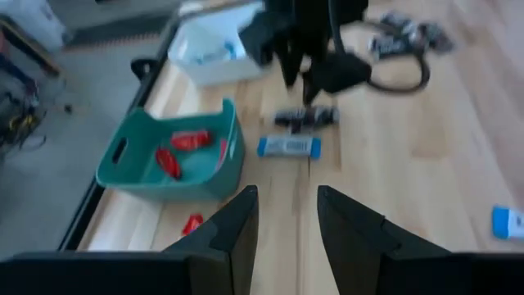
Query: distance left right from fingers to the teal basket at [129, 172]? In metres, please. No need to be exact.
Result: left by 0.23
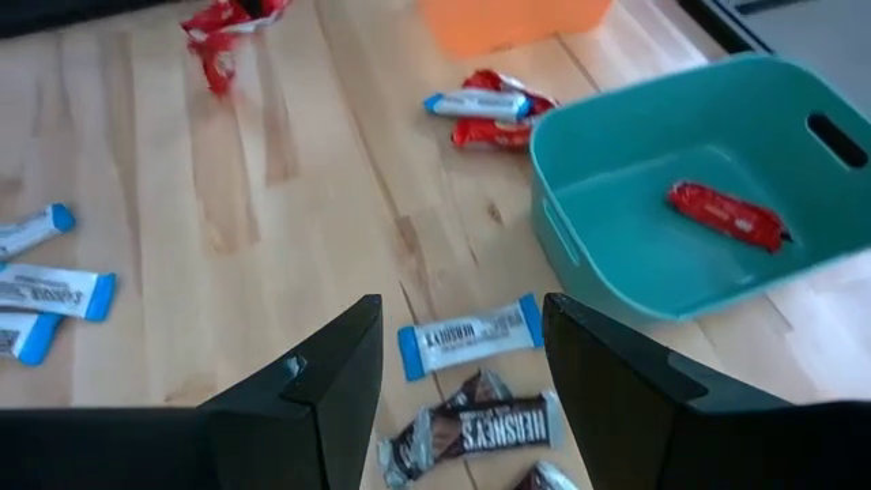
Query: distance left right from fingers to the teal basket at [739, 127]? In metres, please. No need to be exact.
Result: right by 0.22
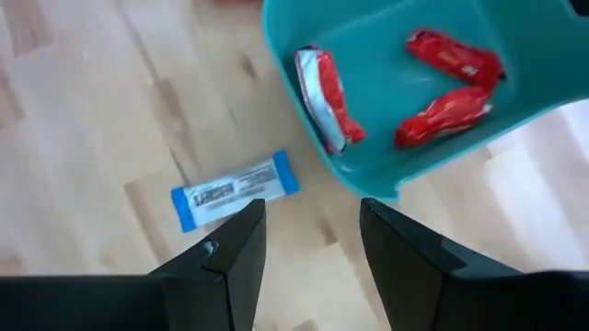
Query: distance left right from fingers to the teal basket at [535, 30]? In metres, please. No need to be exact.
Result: right by 0.17
